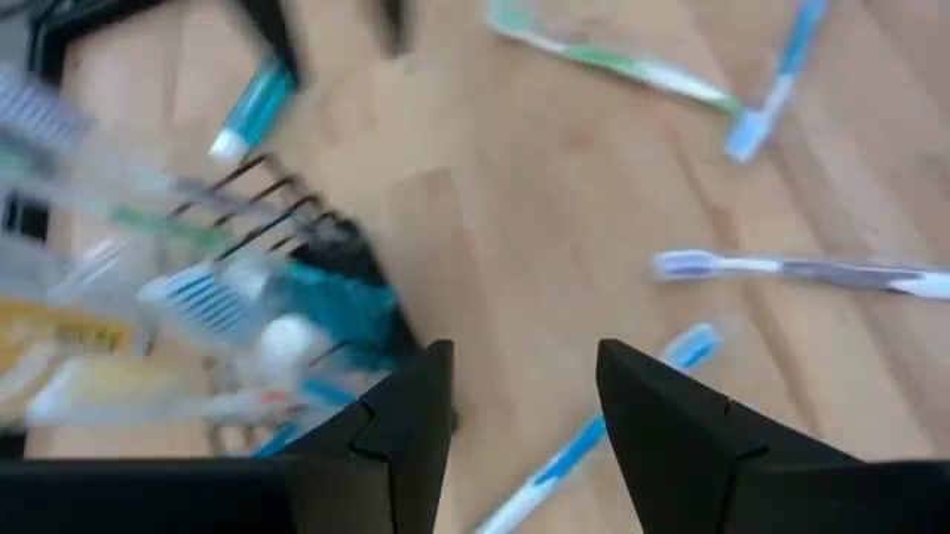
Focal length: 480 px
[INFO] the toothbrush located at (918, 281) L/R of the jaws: Right
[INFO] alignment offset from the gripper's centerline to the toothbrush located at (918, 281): 0.21m to the right, 0.03m down
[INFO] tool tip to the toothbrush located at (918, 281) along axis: 0.13m
